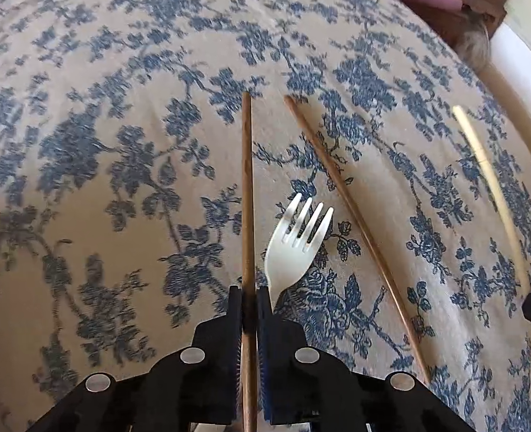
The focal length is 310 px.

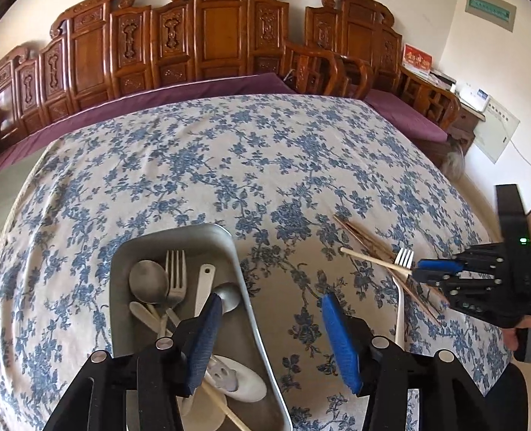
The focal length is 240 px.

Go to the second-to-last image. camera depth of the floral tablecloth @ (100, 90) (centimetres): 19.0
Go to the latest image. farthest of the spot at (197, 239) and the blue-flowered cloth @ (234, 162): blue-flowered cloth @ (234, 162)
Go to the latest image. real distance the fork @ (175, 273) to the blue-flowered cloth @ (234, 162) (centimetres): 21.2
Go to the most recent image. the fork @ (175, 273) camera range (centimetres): 22.7
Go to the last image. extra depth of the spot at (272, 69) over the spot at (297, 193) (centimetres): 75.6
